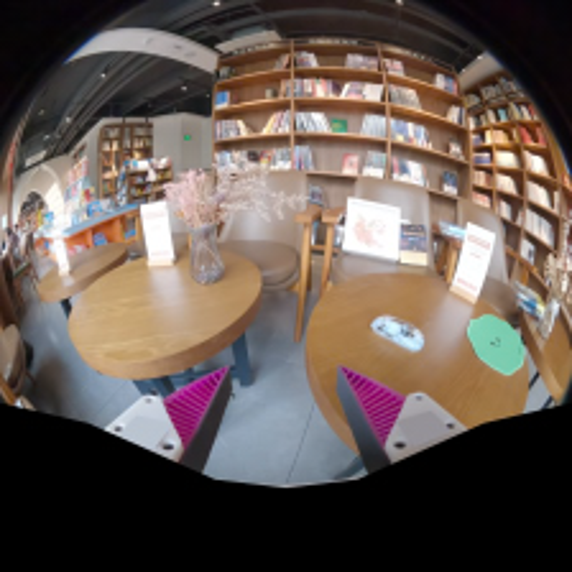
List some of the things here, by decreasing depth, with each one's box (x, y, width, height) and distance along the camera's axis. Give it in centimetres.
book: [342, 153, 18, 21]; 189.4 cm
book: [329, 117, 18, 16]; 171.7 cm
book: [363, 151, 23, 28]; 163.7 cm
book: [442, 171, 15, 26]; 153.0 cm
brown chair: [220, 171, 102, 171]; 111.0 cm
white sign: [342, 197, 59, 63]; 104.9 cm
brown chair: [319, 176, 118, 118]; 101.7 cm
book: [398, 225, 31, 41]; 97.8 cm
white sign: [140, 202, 34, 64]; 64.1 cm
glass vase: [189, 225, 36, 58]; 52.9 cm

